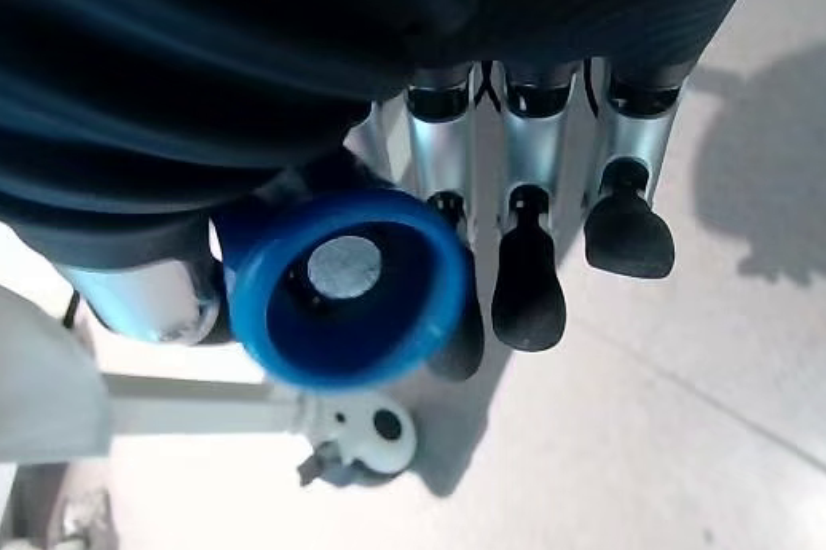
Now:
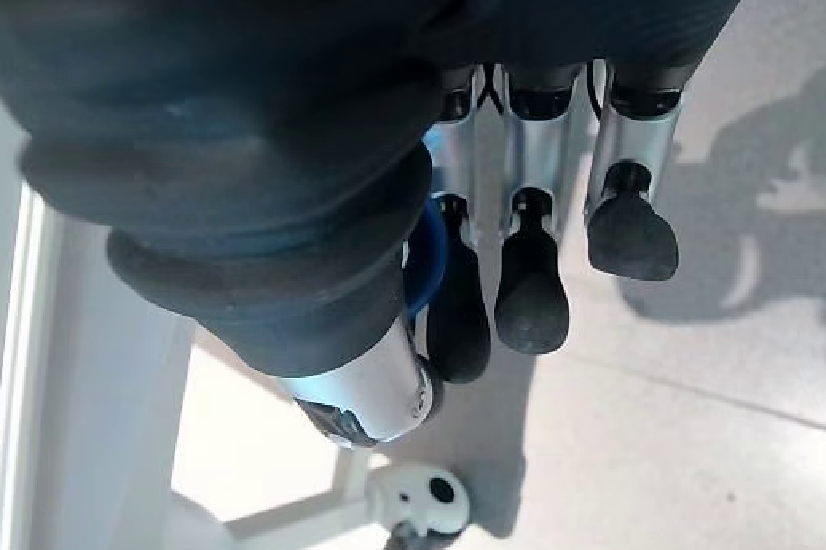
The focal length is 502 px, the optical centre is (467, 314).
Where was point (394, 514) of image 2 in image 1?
[324, 431]
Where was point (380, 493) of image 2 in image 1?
[315, 405]
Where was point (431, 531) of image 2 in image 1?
[358, 462]
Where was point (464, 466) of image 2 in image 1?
[424, 409]
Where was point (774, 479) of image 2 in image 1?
[771, 533]
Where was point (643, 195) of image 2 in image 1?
on the gripper
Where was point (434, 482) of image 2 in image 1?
[382, 414]
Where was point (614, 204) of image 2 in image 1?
on the gripper
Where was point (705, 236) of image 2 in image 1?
[788, 209]
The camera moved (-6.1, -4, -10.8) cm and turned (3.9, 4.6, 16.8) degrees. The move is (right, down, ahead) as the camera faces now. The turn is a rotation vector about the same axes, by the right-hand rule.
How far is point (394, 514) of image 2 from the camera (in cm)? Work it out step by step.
In image 1: (324, 431)
Lens distortion: small
With the camera's turn undone = (324, 431) rotated by (-3.9, -4.6, -16.8) degrees = (324, 515)
Parallax in x = 324 - 394 = -70 px
Pixels from centre = 324 - 467 = -143 px
Depth = (focal length · move right - pixels from centre · move ahead) / parallax = (502 · (-6.1) - (-143) · (-10.8)) / (-70) = (-3062.2 - 1544.4) / (-70) = -4606.6 / (-70) = 65.8 cm
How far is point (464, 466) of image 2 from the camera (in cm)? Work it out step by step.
In image 1: (424, 409)
Lens distortion: small
With the camera's turn undone = (424, 409) rotated by (-3.9, -4.6, -16.8) degrees = (418, 460)
Parallax in x = 418 - 464 = -46 px
Pixels from centre = 418 - 467 = -49 px
Depth = (focal length · move right - pixels from centre · move ahead) / parallax = (502 · (-6.1) - (-49) · (-10.8)) / (-46) = (-3062.2 - 529.2) / (-46) = -3591.4 / (-46) = 78.1 cm
